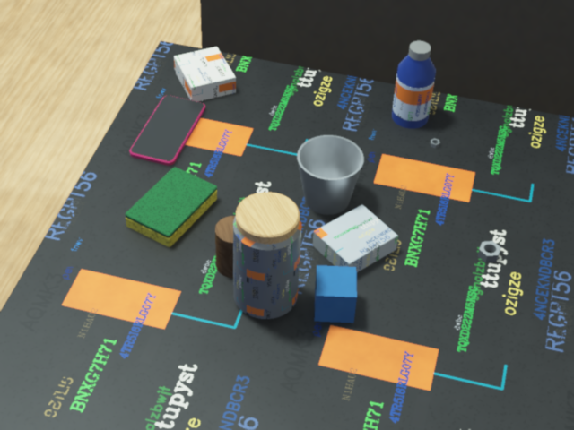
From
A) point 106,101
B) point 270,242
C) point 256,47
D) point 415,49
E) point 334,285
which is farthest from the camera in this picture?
point 106,101

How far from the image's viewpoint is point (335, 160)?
147.9cm

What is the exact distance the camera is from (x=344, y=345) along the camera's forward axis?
1305 millimetres

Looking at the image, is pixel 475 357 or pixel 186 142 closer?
pixel 475 357

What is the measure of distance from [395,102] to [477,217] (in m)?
0.230

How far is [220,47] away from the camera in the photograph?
6.587 ft

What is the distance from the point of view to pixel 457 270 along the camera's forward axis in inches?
55.00

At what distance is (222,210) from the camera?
1461 millimetres

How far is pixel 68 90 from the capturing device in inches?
103.58

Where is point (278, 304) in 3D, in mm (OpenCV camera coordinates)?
(-10, 109, 1307)

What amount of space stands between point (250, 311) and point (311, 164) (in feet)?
0.842

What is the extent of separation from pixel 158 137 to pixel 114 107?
1.072 metres

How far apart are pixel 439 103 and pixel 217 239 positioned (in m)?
0.482

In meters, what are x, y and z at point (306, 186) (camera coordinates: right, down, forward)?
(0.026, -0.038, 1.436)

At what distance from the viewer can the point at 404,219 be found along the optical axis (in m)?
1.460

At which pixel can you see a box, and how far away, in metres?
[355,239], 1.392 metres

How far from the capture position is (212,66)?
163.5 cm

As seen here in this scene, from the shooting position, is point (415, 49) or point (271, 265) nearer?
point (271, 265)
